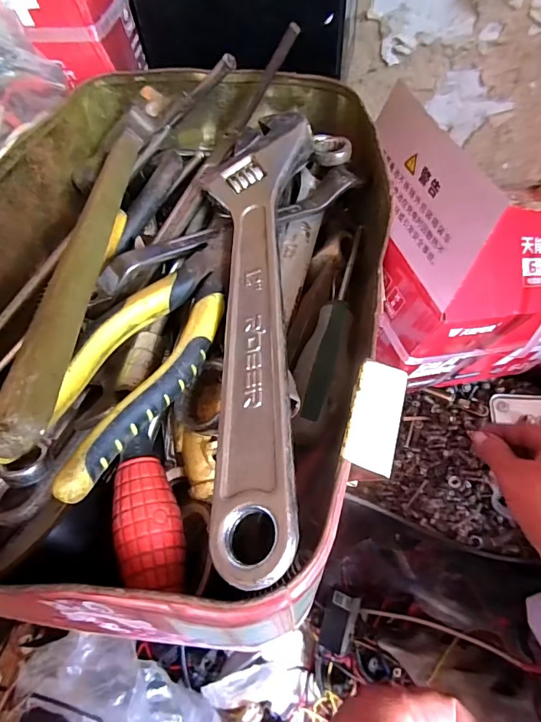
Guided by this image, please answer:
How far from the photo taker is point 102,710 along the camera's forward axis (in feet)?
1.777

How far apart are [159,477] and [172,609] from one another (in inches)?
2.36

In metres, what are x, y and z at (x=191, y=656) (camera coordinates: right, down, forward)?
(-0.106, 0.395, 0.585)

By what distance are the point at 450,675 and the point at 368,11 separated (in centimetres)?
74.9

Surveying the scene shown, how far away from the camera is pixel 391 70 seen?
0.522 m

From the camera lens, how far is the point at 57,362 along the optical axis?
0.166m

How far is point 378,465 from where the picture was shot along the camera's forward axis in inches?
6.86

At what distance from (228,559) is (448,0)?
58.7 centimetres

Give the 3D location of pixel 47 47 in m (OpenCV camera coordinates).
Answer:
(-0.186, -0.261, 0.364)

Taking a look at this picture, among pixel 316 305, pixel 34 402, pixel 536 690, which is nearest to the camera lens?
pixel 34 402

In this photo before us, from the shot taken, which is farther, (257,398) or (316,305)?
(316,305)

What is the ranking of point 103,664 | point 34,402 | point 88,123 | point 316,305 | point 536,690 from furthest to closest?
point 103,664, point 536,690, point 88,123, point 316,305, point 34,402

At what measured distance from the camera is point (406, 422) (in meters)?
0.585

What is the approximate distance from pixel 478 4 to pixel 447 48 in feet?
0.152

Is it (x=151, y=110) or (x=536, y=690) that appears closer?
(x=151, y=110)

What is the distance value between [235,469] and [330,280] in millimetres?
175

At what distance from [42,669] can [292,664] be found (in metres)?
0.342

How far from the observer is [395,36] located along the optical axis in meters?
0.494

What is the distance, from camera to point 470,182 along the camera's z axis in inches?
12.52

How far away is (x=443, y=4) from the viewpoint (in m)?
0.469

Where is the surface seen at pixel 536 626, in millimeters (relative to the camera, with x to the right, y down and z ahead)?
(289, 288, 475)

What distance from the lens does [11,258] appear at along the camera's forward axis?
1.118 feet

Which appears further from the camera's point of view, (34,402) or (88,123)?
(88,123)
